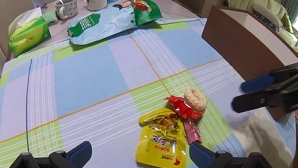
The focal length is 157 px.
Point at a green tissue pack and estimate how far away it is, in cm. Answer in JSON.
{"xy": [27, 38], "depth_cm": 34.4}
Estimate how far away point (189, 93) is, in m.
0.29
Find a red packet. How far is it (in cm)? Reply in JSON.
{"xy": [182, 108], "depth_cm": 25.5}
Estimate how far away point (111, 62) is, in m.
0.34
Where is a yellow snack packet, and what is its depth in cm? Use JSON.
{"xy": [161, 145], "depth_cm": 23.5}
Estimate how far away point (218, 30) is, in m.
0.37
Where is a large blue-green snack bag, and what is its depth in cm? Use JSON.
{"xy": [112, 23], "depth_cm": 38.3}
